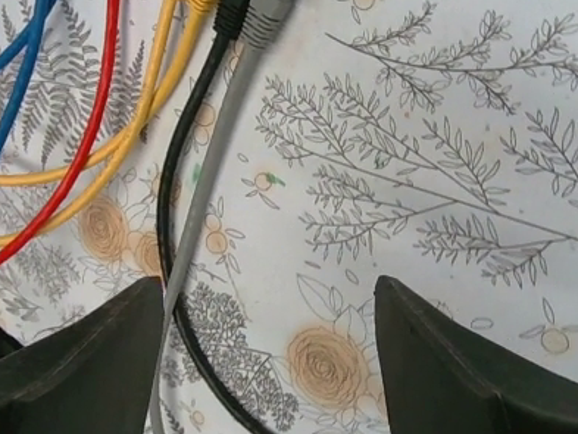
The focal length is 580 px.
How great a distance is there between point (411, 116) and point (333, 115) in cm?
3.2

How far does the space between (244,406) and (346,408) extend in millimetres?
58

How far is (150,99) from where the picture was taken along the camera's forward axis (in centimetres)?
26.5

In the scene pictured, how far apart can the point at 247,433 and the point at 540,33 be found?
22.4 centimetres

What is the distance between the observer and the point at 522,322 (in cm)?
21.2

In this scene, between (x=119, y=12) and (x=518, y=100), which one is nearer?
(x=518, y=100)

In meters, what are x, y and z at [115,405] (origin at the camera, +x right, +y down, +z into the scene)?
(-0.031, 0.034, 0.103)

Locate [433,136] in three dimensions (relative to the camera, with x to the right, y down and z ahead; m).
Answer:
(0.053, -0.030, 0.215)

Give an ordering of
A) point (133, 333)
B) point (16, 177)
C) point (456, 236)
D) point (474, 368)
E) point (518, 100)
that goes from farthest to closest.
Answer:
point (16, 177), point (456, 236), point (518, 100), point (133, 333), point (474, 368)

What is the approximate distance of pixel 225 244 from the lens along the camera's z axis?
0.275m

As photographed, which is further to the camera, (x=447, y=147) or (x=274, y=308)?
(x=274, y=308)

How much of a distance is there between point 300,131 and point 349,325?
0.085m

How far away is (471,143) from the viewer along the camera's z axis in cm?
20.8

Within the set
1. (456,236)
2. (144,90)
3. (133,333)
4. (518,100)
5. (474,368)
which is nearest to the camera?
(474,368)

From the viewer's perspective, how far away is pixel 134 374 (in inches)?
4.59

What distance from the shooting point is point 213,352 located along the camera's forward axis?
0.964ft

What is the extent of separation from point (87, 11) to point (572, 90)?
0.229 meters

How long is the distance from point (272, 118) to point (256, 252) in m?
0.062

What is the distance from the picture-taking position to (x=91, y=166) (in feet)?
0.927

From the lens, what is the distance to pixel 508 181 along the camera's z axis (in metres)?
0.205

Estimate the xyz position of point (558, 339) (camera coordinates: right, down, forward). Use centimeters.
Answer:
(9.6, 4.3, 20.7)

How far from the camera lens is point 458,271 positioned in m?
0.221

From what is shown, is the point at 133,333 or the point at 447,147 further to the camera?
the point at 447,147
